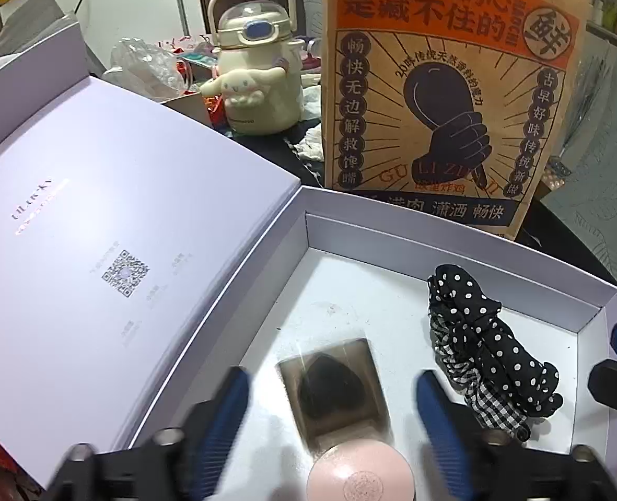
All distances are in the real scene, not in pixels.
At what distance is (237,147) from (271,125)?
0.169 meters

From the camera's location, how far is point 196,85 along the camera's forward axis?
1.638 feet

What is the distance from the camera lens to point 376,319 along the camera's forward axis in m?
0.194

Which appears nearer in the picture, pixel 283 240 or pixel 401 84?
pixel 401 84

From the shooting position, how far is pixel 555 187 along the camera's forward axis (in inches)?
41.70

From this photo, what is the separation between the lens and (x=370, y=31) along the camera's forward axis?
13.1cm

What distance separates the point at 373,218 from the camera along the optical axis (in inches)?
7.69

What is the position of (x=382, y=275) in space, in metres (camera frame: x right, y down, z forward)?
(0.050, 0.016, 0.216)

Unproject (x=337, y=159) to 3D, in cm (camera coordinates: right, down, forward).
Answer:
(1.7, -5.5, 18.6)

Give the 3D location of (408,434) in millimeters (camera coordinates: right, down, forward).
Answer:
(53, 98, 145)

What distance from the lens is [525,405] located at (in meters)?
0.117

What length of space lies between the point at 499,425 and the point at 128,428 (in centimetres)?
18.2

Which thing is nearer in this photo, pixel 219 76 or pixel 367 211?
pixel 367 211

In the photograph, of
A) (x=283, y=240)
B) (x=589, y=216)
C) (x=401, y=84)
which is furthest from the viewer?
(x=589, y=216)

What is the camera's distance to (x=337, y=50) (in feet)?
0.456

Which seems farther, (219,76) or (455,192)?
(219,76)

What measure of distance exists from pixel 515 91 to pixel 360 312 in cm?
17.0

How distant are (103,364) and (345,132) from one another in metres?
0.171

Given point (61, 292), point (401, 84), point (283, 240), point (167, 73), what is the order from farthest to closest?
point (167, 73) → point (283, 240) → point (401, 84) → point (61, 292)

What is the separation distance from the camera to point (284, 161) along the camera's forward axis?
12.93 inches

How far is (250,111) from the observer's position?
12.85 inches

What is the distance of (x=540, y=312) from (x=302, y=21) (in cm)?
76.9

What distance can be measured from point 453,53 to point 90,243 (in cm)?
21.0
